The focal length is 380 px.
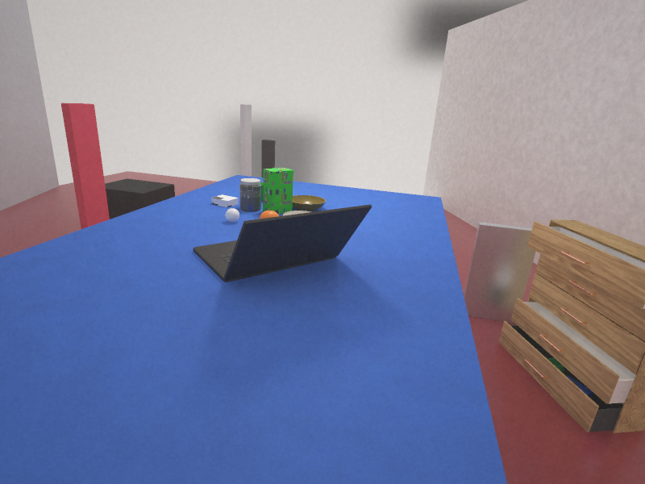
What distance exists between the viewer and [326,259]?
110.2 cm

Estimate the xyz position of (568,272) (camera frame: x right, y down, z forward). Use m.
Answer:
(1.318, 0.162, 2.037)

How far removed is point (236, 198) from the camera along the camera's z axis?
1.603m

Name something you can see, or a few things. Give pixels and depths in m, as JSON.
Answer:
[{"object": "bowl", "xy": [307, 200], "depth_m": 1.677}, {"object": "laptop", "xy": [283, 243], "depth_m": 0.910}, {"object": "box", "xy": [277, 189], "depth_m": 1.481}]

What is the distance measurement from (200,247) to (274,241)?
328 millimetres

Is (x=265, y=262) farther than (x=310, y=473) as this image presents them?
Yes

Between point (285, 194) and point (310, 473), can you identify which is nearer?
point (310, 473)

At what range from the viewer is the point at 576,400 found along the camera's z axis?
1832 millimetres

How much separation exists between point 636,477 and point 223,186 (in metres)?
2.215

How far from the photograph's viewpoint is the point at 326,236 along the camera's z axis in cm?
99.0

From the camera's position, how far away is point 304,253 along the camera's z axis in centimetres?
100.8

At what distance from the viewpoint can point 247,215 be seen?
1.473 meters

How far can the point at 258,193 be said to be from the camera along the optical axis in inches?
59.59

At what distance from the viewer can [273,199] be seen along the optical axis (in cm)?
148.3

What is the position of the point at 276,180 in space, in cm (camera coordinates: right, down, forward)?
(-17.8, -23.7, 146.3)

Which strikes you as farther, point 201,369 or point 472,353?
point 472,353

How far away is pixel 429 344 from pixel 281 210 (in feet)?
3.041

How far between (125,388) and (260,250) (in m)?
0.401
